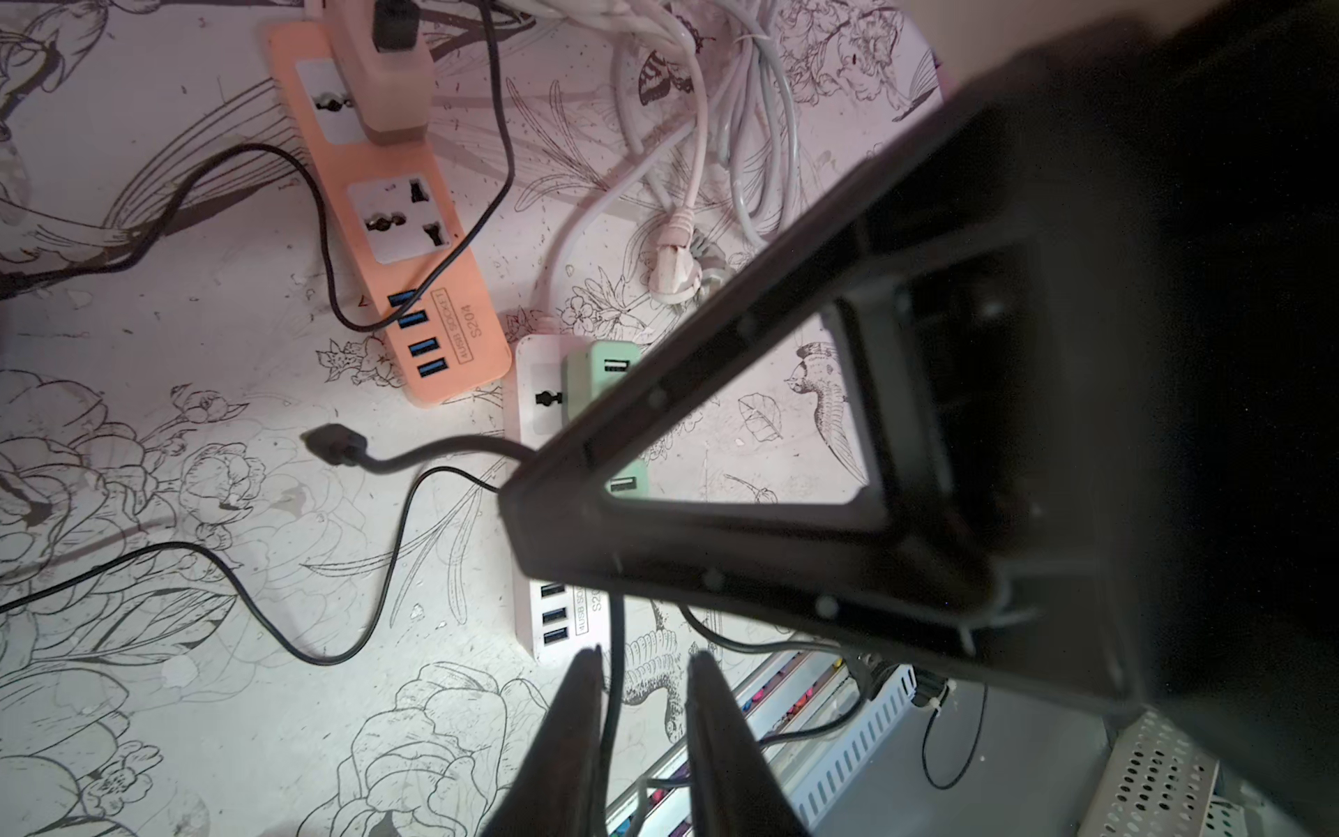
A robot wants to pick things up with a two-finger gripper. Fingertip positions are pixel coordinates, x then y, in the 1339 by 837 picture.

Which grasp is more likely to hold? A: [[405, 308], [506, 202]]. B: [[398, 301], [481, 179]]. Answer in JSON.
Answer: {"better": "A", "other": "slips"}

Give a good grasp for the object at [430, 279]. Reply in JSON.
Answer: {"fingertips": [[383, 288], [520, 217]]}

